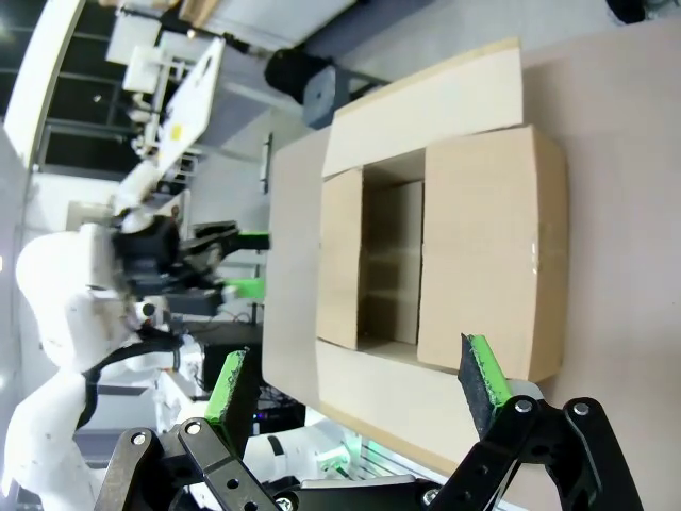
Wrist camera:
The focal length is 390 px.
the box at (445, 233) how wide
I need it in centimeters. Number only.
25.0

